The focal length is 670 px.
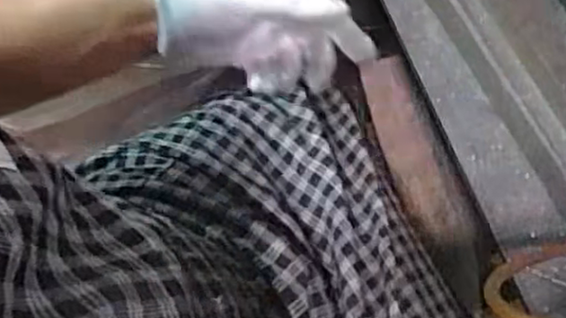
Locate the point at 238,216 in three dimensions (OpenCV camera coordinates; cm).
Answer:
(-3.7, 4.9, 59.0)

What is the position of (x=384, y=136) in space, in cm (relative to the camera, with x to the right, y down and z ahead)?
(15.8, -3.6, 103.6)

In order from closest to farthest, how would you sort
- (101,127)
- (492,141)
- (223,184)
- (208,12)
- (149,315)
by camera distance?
(149,315) < (208,12) < (223,184) < (492,141) < (101,127)

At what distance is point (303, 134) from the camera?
69.1cm

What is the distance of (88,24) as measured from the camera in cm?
45.5

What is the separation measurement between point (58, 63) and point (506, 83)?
0.419m

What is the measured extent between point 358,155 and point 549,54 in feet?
0.744

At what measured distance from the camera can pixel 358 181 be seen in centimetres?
72.5

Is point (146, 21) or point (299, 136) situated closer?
point (146, 21)

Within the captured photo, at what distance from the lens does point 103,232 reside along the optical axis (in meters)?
0.379

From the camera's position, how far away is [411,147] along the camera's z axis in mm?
1044

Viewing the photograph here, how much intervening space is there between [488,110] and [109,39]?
0.417 m

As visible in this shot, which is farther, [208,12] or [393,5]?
[393,5]

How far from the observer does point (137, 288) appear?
0.342 m

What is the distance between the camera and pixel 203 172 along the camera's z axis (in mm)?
620

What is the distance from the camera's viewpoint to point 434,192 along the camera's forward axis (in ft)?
3.430

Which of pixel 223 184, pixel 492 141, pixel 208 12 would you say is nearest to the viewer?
pixel 208 12

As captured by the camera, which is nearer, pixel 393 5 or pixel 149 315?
pixel 149 315

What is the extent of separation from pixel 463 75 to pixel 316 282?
11.13 inches

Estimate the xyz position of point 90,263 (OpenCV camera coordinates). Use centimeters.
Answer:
(-9.5, 5.1, 34.6)

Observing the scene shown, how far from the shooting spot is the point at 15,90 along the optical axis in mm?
479

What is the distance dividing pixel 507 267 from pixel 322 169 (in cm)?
20.2

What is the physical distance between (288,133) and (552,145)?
0.851 feet
